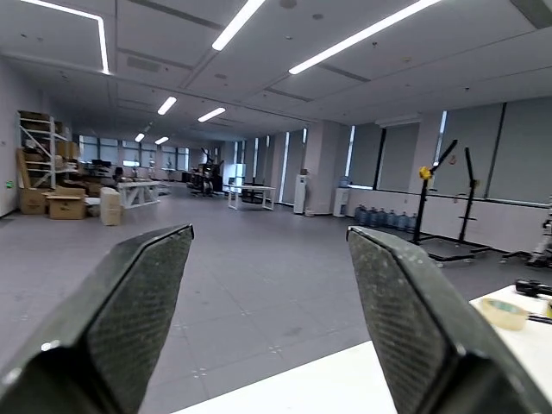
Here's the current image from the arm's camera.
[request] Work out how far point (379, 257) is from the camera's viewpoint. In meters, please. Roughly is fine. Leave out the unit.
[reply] 0.07
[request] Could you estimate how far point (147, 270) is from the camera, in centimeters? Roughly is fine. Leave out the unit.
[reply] 7
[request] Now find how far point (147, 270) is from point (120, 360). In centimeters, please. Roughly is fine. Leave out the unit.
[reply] 2
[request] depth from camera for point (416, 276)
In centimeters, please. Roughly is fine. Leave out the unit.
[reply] 6
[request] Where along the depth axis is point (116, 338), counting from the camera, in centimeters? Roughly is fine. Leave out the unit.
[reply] 6
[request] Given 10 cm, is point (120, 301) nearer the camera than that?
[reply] Yes.
